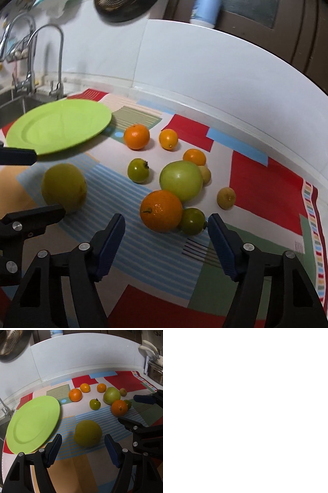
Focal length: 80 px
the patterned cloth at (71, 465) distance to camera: 0.11 meters
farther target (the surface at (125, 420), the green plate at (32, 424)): the green plate at (32, 424)
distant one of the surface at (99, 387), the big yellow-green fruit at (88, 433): the surface at (99, 387)
